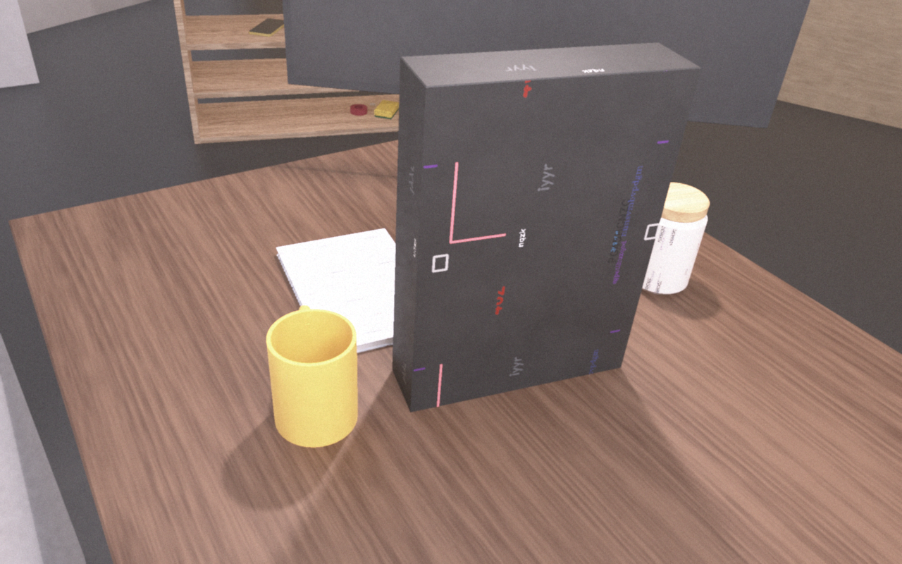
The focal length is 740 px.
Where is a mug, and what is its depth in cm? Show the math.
Location: (313, 388)
Opposite edges: (311, 309), (312, 446)
Size in the image = √((312 - 311)² + (446 - 309)²) = 137 px
True size ≈ 11.0 cm
Distance from the camera = focal length · true size / size in the image = 740 · 11.0 / 137 = 59.4 cm
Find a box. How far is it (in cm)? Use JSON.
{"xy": [528, 211], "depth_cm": 54.9}
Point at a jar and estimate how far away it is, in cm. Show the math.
Location: (676, 240)
Opposite edges: (664, 294), (692, 187)
Size in the image = √((692 - 664)² + (294 - 187)²) = 111 px
True size ≈ 11.4 cm
Distance from the camera = focal length · true size / size in the image = 740 · 11.4 / 111 = 76.0 cm
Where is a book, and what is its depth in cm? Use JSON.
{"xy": [347, 281], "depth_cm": 76.3}
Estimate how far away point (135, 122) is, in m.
2.467
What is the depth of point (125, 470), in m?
0.564
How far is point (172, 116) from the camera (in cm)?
252.2
